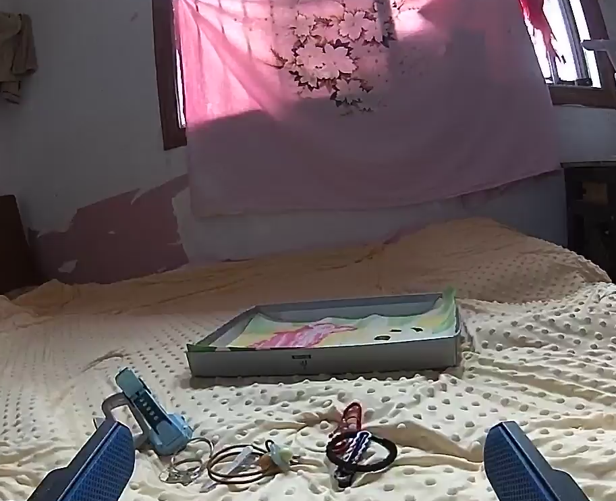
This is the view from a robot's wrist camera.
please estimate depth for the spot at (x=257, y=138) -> ~146 cm
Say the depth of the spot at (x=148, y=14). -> ~146 cm
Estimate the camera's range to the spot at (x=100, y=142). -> ~159 cm
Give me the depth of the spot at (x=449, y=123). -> ~131 cm
